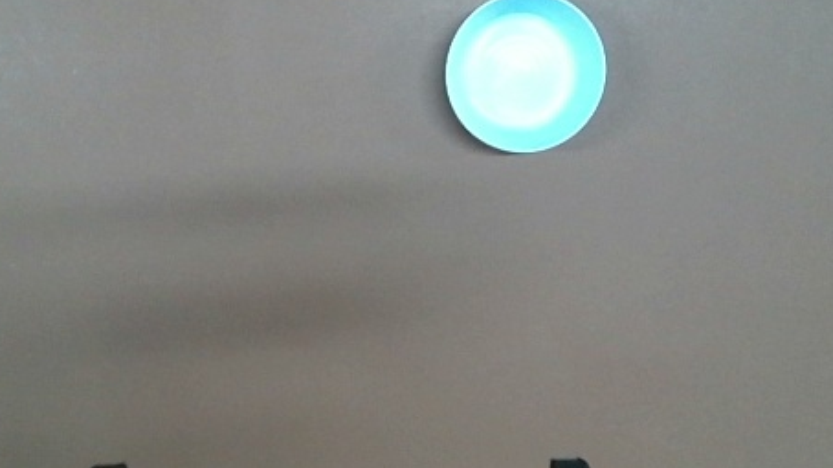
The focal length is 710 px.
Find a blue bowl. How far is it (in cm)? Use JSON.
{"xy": [527, 65], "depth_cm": 57.3}
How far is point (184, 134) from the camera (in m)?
0.601
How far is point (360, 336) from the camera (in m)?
0.626
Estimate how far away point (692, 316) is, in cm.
60.7
